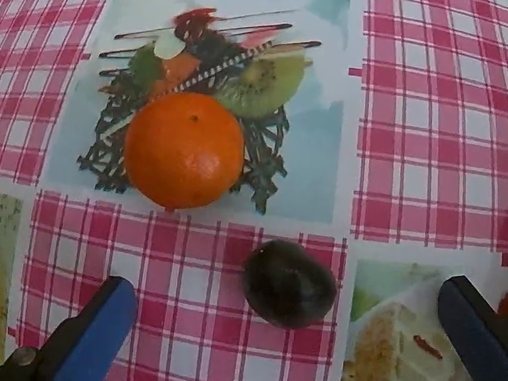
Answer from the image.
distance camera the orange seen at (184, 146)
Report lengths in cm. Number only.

9.5

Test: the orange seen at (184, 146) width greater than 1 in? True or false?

True

